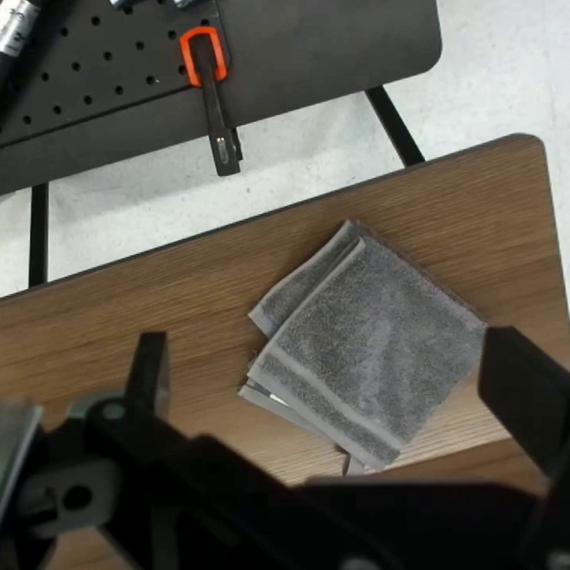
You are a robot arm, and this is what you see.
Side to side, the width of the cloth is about 19.6 centimeters.
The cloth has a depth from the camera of 52.5 centimeters.
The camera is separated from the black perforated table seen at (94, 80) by 45.9 centimeters.
